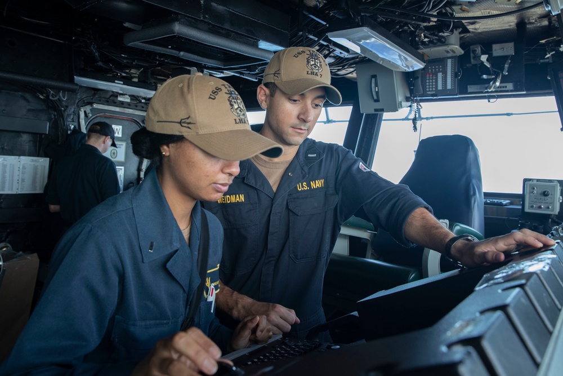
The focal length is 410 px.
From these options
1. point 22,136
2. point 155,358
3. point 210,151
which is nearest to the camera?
point 155,358

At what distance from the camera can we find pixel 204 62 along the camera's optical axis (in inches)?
119

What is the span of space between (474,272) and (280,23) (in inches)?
89.4

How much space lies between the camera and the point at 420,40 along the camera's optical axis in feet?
10.5

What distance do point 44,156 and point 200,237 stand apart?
3756 mm

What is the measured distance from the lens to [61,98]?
4.34 metres

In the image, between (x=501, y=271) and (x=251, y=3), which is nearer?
(x=501, y=271)

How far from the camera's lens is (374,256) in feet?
10.3

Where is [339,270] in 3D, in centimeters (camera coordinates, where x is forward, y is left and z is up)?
(267, -38, -53)

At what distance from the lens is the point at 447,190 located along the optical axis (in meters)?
2.76

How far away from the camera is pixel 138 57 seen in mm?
3678

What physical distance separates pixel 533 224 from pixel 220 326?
2.44 metres

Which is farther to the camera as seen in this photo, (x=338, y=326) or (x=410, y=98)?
(x=410, y=98)

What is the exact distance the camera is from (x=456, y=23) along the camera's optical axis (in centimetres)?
302

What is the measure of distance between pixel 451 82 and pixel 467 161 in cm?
104

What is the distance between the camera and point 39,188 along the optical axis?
165 inches

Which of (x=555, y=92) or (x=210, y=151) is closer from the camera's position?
(x=210, y=151)

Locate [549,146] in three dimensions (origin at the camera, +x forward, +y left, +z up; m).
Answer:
(3.29, -2.15, 0.33)

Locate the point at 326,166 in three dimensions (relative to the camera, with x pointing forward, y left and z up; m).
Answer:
(1.79, -0.20, 0.09)

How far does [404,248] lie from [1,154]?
375 cm

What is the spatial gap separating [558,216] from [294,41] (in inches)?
88.8

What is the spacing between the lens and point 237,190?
66.4 inches

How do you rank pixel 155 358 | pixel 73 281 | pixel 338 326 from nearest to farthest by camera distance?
1. pixel 155 358
2. pixel 73 281
3. pixel 338 326
